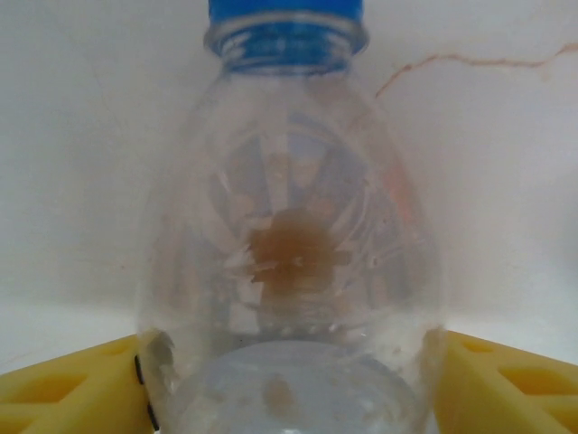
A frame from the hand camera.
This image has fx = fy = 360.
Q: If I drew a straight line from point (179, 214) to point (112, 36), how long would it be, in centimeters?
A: 5.4
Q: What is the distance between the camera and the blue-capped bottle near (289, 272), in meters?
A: 0.104
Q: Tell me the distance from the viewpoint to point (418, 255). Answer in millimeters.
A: 106
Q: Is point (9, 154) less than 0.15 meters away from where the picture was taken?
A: yes
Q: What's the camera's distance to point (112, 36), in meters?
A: 0.101
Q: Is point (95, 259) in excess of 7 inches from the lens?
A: no
